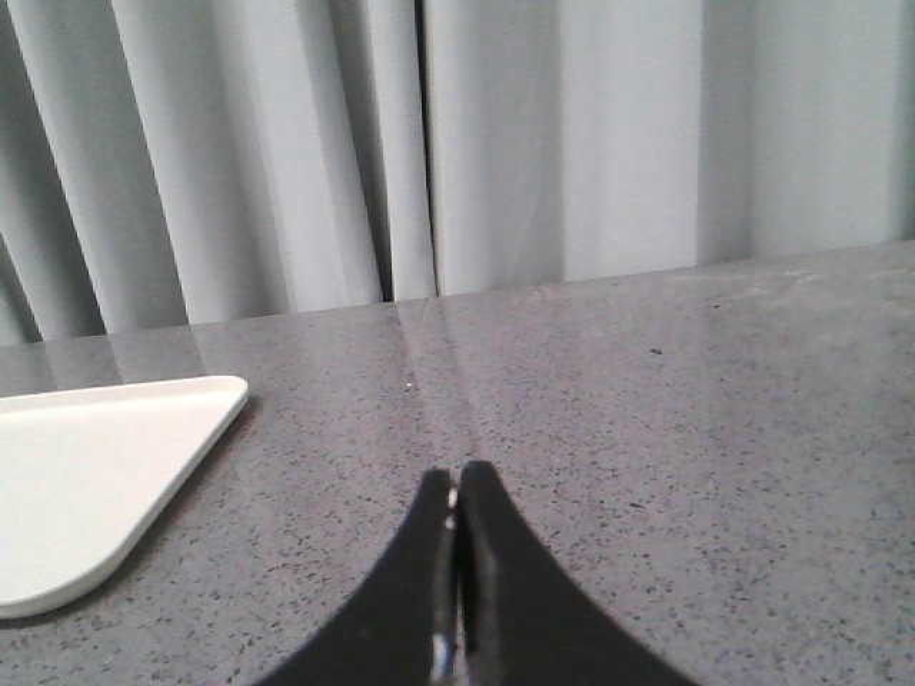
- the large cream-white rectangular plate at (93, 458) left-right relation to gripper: left
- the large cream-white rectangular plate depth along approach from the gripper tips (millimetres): 262
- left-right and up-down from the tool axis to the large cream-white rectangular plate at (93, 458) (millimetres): left: 215, down: 147
